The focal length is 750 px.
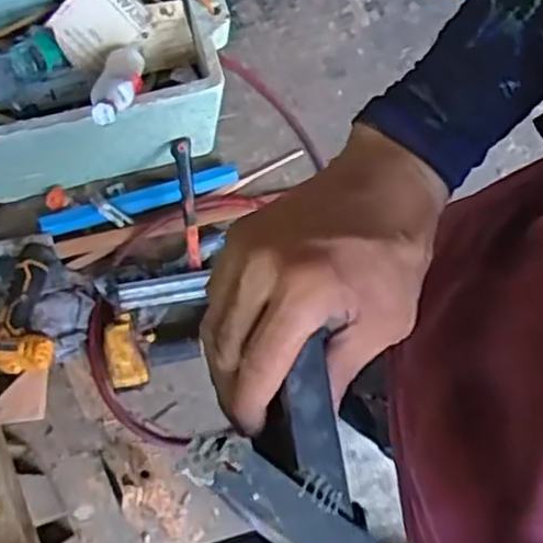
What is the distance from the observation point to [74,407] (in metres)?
1.177

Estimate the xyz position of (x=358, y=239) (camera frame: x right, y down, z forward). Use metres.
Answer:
(0.038, -0.015, 0.340)

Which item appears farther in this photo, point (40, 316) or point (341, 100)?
point (341, 100)

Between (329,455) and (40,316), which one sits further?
(40,316)

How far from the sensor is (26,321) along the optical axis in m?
1.174

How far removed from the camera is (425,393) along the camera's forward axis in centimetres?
51.3

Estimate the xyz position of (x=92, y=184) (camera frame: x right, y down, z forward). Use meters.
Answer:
(-0.305, -0.148, 1.249)

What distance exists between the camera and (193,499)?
1.222 metres

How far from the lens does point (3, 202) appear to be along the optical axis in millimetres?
1233

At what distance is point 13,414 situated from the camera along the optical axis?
1.133 m

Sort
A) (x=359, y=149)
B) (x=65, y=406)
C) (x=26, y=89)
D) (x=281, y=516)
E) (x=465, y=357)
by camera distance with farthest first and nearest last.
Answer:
(x=65, y=406)
(x=26, y=89)
(x=465, y=357)
(x=359, y=149)
(x=281, y=516)

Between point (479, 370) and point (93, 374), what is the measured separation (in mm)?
919

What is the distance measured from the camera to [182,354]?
47.32 inches

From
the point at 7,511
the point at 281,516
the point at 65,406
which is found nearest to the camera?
the point at 281,516

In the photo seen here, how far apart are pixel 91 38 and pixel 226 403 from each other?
2.725ft

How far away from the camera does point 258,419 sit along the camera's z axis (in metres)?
0.359

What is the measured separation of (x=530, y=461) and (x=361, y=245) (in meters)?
0.116

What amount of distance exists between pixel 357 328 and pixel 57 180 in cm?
94.9

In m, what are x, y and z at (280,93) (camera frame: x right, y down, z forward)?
(0.015, -0.322, 1.330)

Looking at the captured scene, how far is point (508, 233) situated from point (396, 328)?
0.347 ft

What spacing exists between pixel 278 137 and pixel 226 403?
0.991m

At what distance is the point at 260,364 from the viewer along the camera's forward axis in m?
0.346
